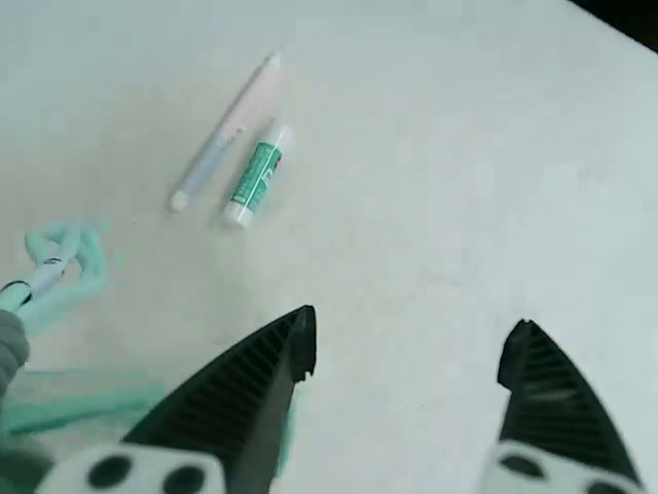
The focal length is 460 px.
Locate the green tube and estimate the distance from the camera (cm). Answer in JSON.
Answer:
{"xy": [254, 173], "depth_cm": 32.8}

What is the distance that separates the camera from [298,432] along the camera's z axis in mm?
312

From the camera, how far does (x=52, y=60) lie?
1.106 ft

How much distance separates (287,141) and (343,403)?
0.192m

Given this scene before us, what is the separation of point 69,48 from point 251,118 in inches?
5.57

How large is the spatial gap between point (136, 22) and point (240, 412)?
34.8 centimetres

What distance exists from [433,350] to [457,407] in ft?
0.137

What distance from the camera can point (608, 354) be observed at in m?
0.342

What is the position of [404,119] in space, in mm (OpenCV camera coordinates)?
(49, -97, 355)

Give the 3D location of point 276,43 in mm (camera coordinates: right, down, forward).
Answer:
(-48, -155, 354)

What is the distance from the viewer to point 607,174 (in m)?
0.364

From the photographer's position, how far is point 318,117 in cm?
34.8

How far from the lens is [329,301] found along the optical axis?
1.075 feet

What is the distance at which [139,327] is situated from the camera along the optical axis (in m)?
0.313

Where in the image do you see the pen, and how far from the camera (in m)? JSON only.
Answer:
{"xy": [227, 135], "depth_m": 0.339}

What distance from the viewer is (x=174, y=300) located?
1.043 feet
